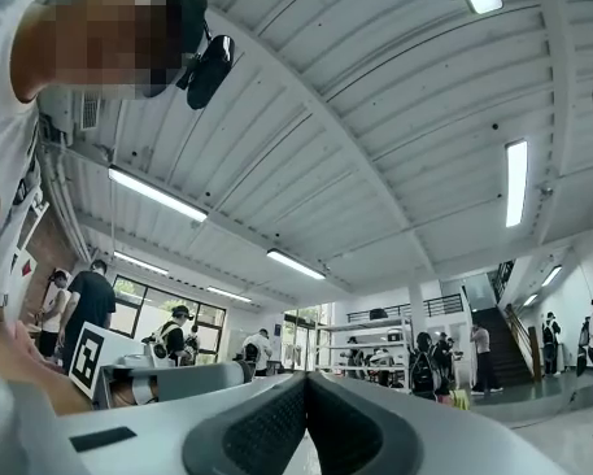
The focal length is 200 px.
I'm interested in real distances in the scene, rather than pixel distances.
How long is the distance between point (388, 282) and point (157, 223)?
469.9cm

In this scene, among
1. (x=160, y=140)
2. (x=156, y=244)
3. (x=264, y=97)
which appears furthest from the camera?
(x=156, y=244)

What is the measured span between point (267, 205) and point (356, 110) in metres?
1.556

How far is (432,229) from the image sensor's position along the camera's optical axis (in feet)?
8.552

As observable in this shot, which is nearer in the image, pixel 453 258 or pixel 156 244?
pixel 453 258

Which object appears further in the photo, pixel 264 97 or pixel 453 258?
pixel 453 258

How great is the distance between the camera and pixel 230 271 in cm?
446.0

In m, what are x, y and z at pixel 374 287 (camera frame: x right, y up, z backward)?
(1.787, -1.107, -4.175)

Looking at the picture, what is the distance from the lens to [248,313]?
628.6 cm

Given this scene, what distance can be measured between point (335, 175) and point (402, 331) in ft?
8.661

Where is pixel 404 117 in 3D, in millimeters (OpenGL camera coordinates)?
(923, 1102, -1530)

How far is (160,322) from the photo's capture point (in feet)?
15.952

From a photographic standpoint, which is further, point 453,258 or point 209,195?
point 453,258

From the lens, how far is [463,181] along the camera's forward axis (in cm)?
185.5

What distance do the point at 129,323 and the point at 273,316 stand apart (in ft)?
15.188

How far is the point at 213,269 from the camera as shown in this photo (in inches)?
173.92

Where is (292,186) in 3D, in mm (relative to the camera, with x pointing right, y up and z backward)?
(-48, 615, -2368)

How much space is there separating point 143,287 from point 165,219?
11.264 feet

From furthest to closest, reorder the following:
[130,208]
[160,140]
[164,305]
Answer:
[164,305] → [130,208] → [160,140]

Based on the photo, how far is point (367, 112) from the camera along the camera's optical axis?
157.2cm

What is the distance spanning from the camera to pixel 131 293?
463.4 centimetres

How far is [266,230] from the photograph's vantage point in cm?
311.5

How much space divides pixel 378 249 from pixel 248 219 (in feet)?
7.200
